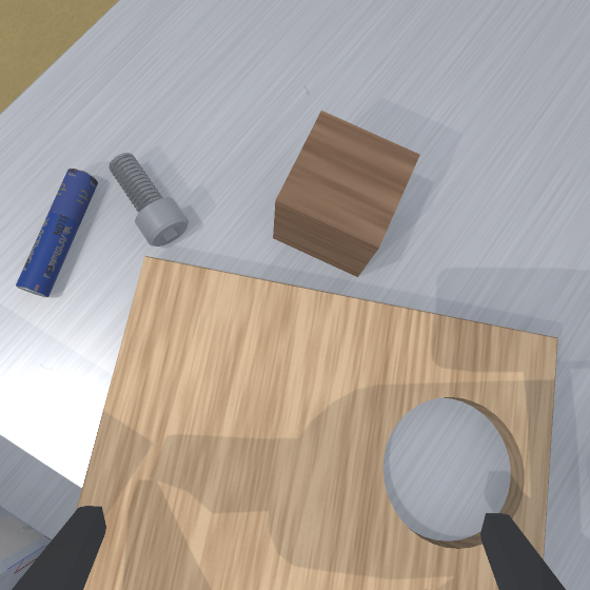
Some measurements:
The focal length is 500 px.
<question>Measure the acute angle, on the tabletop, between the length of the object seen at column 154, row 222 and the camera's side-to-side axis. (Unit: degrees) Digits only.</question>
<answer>55</answer>
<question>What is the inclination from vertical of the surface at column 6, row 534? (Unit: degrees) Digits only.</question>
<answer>0</answer>
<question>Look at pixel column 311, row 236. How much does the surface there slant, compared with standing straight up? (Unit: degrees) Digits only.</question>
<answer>0</answer>
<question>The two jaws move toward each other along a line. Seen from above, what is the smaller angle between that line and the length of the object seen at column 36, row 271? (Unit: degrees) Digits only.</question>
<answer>74</answer>
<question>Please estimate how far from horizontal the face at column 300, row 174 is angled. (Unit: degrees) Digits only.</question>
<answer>0</answer>
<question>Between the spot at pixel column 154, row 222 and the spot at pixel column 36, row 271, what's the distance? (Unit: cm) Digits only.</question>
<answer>4</answer>
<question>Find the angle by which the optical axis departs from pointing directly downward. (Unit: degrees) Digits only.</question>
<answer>13</answer>
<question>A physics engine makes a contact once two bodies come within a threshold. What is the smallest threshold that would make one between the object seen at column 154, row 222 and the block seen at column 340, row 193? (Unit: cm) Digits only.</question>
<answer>3</answer>
